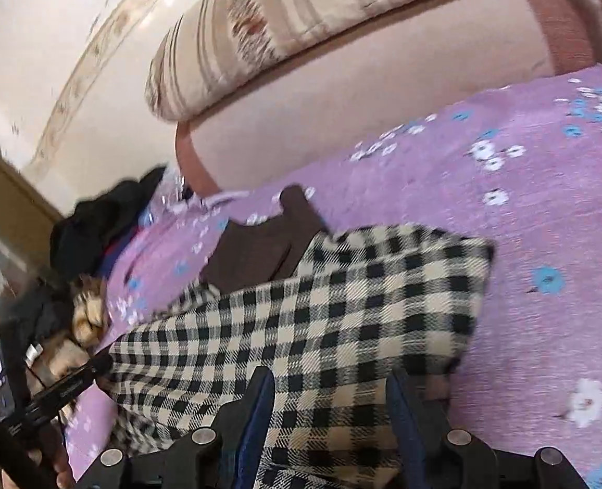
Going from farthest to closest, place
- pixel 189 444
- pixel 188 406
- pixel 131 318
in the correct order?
1. pixel 131 318
2. pixel 188 406
3. pixel 189 444

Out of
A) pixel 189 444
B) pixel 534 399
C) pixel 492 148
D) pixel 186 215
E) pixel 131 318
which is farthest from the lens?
pixel 186 215

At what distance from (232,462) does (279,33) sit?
1.640 feet

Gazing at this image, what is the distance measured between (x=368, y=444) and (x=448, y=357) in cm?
6.2

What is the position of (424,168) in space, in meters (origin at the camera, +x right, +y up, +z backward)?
(0.128, 0.084, -0.314)

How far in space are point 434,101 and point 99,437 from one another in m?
0.693

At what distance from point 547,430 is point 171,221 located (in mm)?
686

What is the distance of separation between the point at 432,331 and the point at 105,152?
3.740ft

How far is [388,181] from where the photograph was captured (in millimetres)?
337

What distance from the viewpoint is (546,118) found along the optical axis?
0.249m

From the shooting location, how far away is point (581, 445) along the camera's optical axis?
89 millimetres

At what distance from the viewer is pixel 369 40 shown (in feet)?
1.258

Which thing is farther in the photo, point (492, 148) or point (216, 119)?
point (216, 119)

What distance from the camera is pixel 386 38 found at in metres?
0.374

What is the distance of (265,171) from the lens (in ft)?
1.828

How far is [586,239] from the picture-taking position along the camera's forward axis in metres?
0.157

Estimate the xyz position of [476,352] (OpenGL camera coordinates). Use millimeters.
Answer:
(107, -64, -166)

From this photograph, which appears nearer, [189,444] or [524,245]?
[189,444]

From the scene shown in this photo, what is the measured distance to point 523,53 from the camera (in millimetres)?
313

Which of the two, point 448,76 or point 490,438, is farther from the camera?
point 448,76

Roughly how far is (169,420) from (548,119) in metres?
0.469

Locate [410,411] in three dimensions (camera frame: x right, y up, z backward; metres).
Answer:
(0.033, -0.050, -0.083)

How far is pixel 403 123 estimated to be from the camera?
435 millimetres
